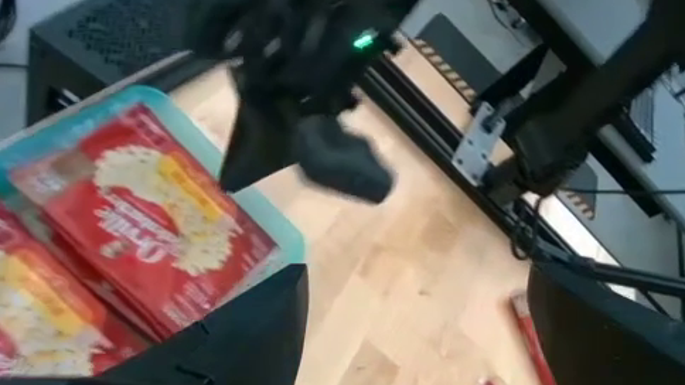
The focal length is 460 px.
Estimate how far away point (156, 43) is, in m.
0.782
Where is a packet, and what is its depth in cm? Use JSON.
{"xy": [126, 194], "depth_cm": 32.8}
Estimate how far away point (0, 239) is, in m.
0.276
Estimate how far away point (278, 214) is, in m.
0.378
